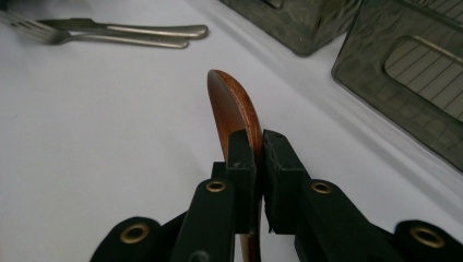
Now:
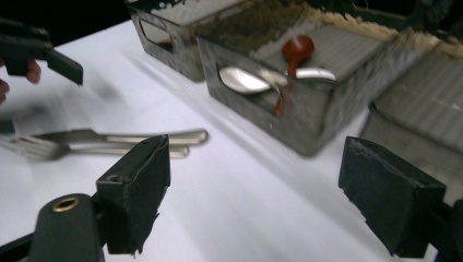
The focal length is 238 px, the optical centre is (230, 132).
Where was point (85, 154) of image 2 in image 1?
[87, 41]
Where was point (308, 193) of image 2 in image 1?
[297, 85]
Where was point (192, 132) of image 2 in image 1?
[192, 27]
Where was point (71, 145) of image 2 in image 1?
[71, 32]
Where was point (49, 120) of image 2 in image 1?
[47, 8]
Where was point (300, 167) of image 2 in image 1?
[294, 64]
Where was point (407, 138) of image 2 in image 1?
[397, 12]
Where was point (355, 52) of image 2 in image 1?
out of view
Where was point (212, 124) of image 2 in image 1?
[213, 23]
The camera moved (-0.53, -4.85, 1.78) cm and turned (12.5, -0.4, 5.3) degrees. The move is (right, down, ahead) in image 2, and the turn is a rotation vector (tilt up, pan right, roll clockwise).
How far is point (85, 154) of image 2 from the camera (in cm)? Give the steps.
Same point in image 1: (87, 41)
Lens distortion: small
Corrected for the turn = (87, 41) rotated by (-12.5, 0.4, -5.3) degrees = (91, 109)
Shift in y = 109 - 154 = -45 px
Pixels from centre = 109 - 132 = -23 px
Depth = (focal length * move down - pixels from centre * move ahead) / shift = (238 * (-4.85) - (-23) * 1.78) / (-45) = (-1154.3 - (-40.94)) / (-45) = -1113.36 / (-45) = 24.7 cm
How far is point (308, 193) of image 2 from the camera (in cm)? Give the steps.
Same point in image 1: (297, 85)
Lens distortion: small
Corrected for the turn = (297, 85) rotated by (-12.5, 0.4, -5.3) degrees = (295, 131)
Shift in y = 131 - 193 = -62 px
Pixels from centre = 131 - 132 = -1 px
Depth = (focal length * move down - pixels from centre * move ahead) / shift = (238 * (-4.85) - (-1) * 1.78) / (-62) = (-1154.3 - (-1.78)) / (-62) = -1152.52 / (-62) = 18.6 cm
